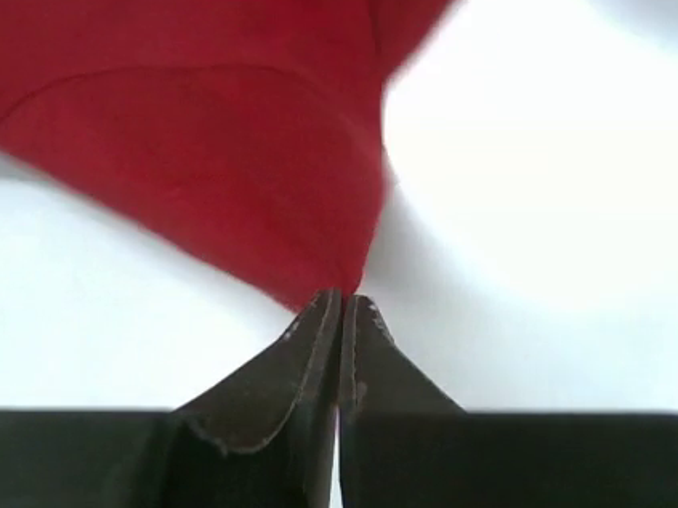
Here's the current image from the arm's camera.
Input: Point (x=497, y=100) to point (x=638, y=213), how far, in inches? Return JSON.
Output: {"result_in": 3.4}
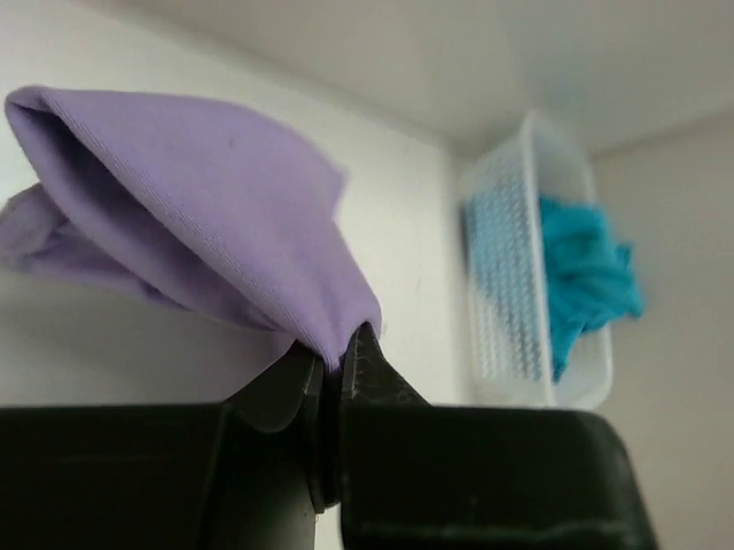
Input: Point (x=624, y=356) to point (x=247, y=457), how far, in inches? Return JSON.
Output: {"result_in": 29.2}
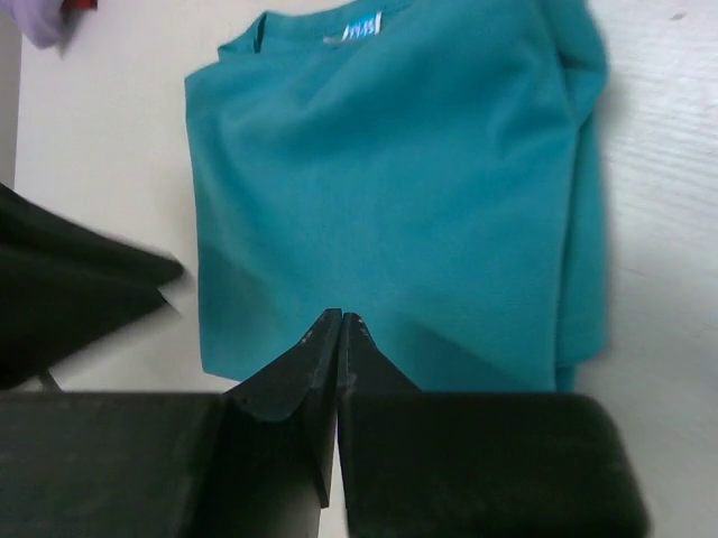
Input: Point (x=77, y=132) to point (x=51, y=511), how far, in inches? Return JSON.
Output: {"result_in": 21.0}
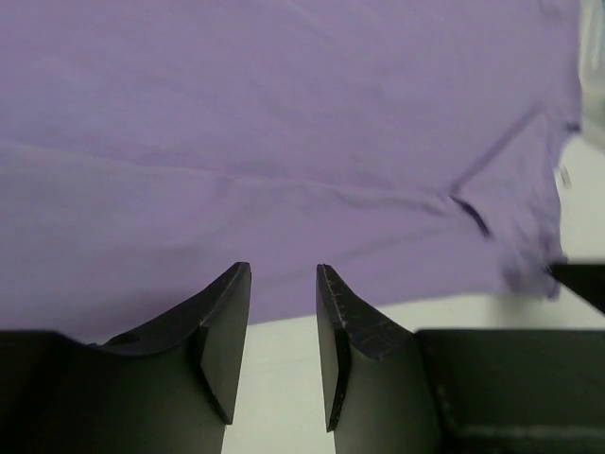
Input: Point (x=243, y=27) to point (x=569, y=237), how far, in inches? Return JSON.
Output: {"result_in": 20.2}
